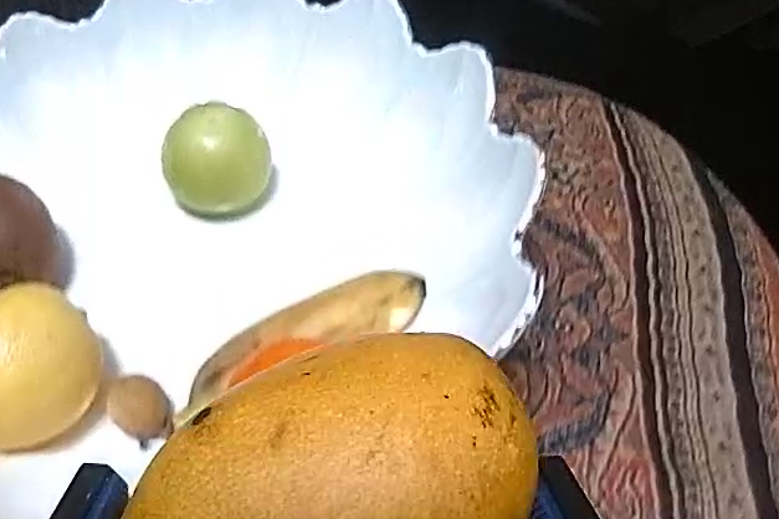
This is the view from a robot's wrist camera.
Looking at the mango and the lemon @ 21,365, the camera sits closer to the mango.
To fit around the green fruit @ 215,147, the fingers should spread 4.6 cm.
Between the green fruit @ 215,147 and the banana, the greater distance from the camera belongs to the green fruit.
